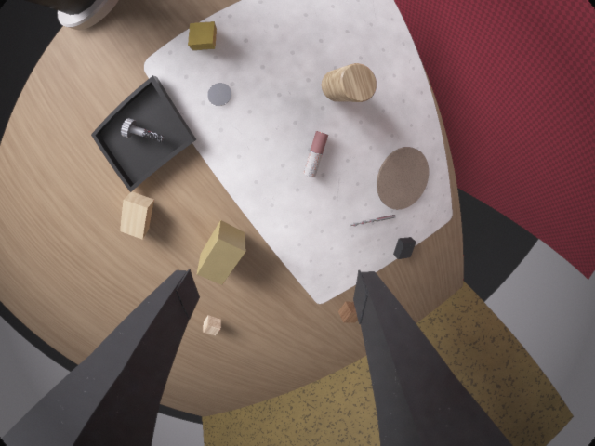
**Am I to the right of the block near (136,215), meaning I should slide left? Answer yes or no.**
Yes

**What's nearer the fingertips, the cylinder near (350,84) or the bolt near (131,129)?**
The cylinder

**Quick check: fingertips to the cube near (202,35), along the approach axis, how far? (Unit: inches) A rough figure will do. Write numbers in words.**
Five inches

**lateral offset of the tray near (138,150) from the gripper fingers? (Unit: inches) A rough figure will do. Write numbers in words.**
Left six inches

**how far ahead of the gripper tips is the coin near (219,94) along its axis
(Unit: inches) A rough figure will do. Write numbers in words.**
Six inches

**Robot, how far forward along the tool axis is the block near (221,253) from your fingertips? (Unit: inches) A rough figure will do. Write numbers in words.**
Five inches

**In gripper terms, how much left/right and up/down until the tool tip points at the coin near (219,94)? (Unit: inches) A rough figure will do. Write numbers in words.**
Left three inches, up four inches

